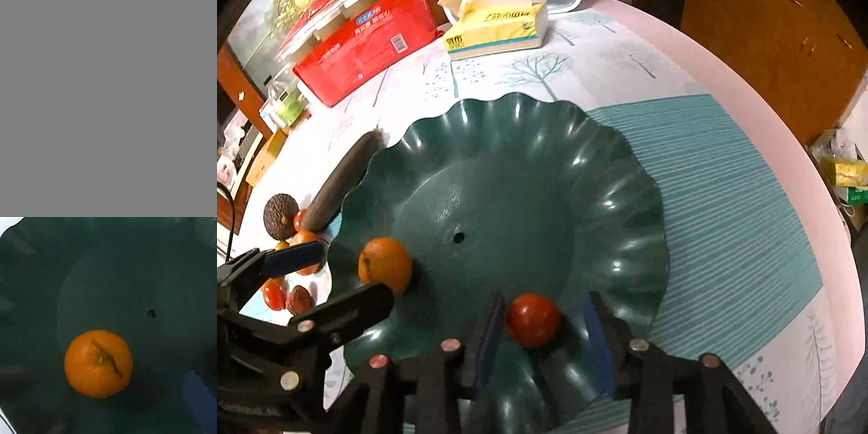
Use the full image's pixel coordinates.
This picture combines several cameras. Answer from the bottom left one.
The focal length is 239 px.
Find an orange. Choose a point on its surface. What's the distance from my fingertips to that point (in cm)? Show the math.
Where the fingertips would meet: at (81, 363), depth ≈ 13.1 cm
Orange: at (98, 363), depth ≈ 12.2 cm
Ahead = object depth - fingertip depth = 12.2 - 13.1 = -0.9 cm
Right of the fingertips ≈ 0.9 cm
Down from the fingertips ≈ -0.2 cm
Straight-line distance = sqrt(ahead^2 + right^2 + down^2) = sqrt((-0.9)^2 + 0.9^2 + (-0.2)^2) = 1.3 cm
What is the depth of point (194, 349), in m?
0.164
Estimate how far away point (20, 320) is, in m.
0.149
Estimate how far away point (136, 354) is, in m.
0.158
